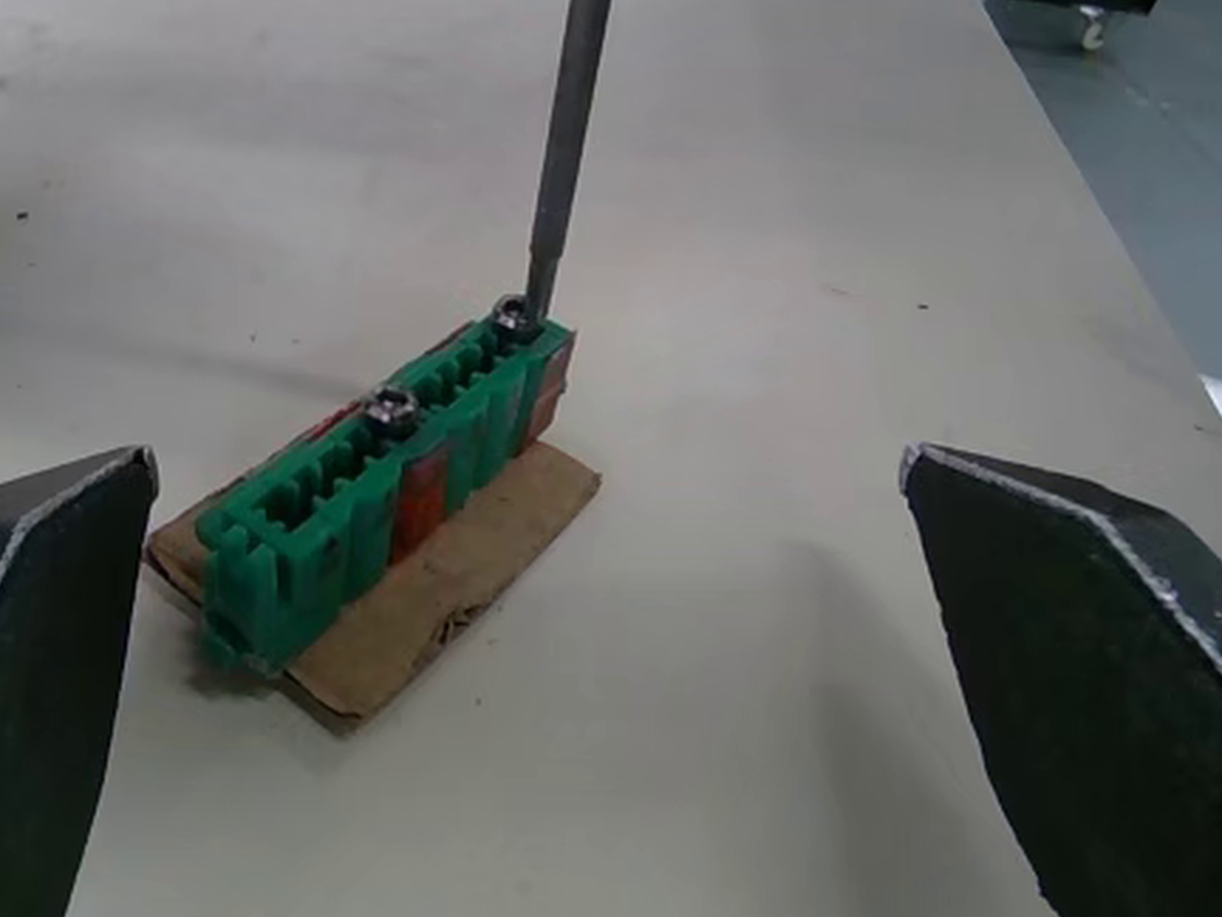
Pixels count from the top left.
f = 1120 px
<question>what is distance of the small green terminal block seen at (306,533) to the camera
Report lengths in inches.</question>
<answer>3.8 in</answer>
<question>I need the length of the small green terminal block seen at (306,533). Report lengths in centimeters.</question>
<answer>4.5 cm</answer>
